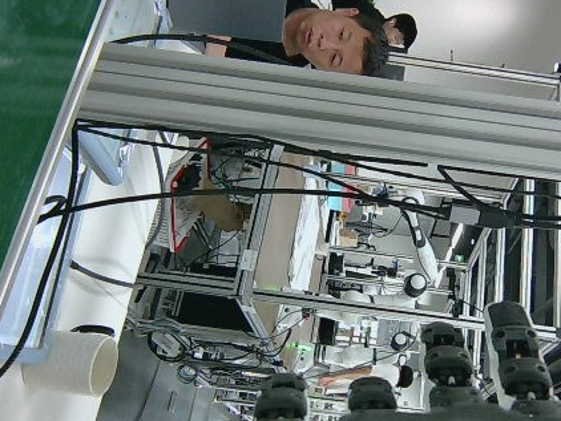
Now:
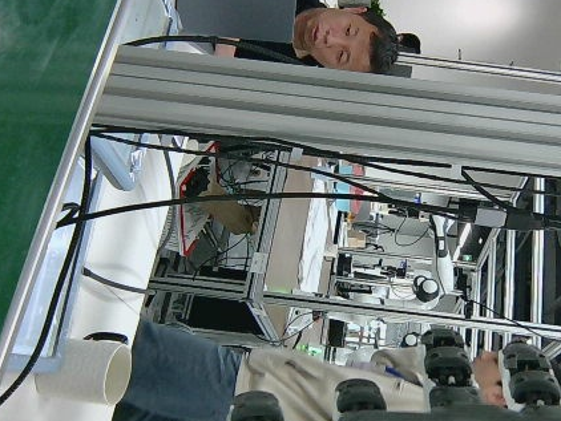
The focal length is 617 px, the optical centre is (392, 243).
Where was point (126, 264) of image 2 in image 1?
[115, 259]
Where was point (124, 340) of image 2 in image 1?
[110, 333]
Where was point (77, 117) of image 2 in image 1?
[62, 112]
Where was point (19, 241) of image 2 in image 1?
[3, 229]
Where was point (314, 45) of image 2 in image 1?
[307, 48]
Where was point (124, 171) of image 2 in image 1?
[112, 166]
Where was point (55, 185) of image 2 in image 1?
[38, 176]
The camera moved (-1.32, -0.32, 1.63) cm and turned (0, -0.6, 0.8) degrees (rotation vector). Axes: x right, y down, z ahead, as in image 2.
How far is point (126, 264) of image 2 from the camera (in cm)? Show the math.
In image 1: (115, 259)
Lens distortion: small
Corrected for the turn = (115, 259) rotated by (0, 0.6, -0.8) degrees = (123, 263)
Parallax in x = 123 - 126 = -3 px, too small to triangulate
Depth by eye ≈ 103.9 cm
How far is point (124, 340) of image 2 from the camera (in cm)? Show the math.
In image 1: (110, 333)
Lens distortion: small
Corrected for the turn = (110, 333) rotated by (0, 0.6, -0.8) degrees = (119, 336)
Parallax in x = 119 - 124 = -5 px, too small to triangulate
Depth by eye ≈ 89.9 cm
